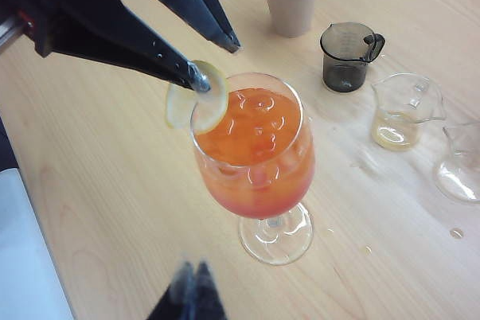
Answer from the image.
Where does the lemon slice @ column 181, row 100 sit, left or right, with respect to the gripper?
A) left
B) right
A)
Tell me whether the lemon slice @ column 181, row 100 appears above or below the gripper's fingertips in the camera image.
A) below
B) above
B)
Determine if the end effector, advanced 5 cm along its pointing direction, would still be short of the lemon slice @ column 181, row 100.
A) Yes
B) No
A)
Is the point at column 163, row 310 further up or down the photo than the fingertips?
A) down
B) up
A)
